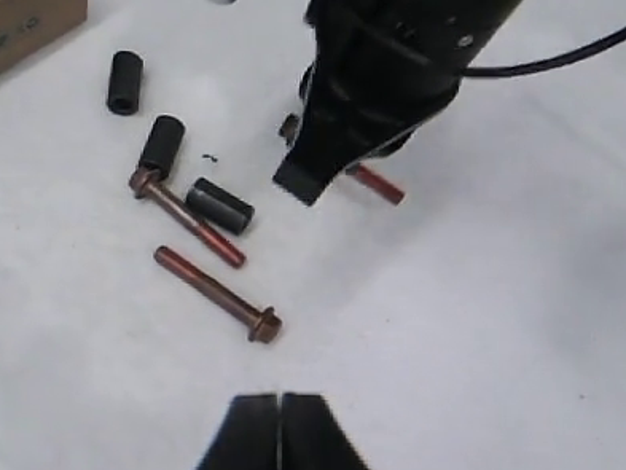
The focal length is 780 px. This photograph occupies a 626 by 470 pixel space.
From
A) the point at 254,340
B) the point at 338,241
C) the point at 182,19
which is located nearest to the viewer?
the point at 254,340

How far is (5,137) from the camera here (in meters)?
0.410

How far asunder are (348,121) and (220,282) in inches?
5.27

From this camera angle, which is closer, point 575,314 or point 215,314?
point 215,314

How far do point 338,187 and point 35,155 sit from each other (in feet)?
0.540

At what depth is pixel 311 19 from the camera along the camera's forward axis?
0.288 m

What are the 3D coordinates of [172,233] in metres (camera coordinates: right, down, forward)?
(-0.073, -0.001, 0.404)

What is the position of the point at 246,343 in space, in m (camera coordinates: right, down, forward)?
(-0.033, 0.053, 0.383)

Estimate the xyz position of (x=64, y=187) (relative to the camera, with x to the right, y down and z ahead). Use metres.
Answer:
(-0.129, -0.025, 0.403)

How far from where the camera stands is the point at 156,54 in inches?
18.20

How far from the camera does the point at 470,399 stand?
39.6 cm

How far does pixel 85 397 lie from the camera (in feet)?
1.154

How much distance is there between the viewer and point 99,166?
41.5 cm

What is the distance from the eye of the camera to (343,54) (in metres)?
0.284

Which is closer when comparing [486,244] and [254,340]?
[254,340]

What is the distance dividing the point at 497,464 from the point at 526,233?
0.137 metres

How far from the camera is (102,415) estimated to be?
0.350m

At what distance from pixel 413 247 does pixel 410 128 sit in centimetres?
14.3

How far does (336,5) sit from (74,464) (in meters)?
0.220

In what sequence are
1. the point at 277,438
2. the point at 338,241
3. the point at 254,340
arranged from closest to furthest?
the point at 277,438, the point at 254,340, the point at 338,241

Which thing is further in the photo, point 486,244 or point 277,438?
point 486,244

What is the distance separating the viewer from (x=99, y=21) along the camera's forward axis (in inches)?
18.30

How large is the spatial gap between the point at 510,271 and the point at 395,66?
0.195m
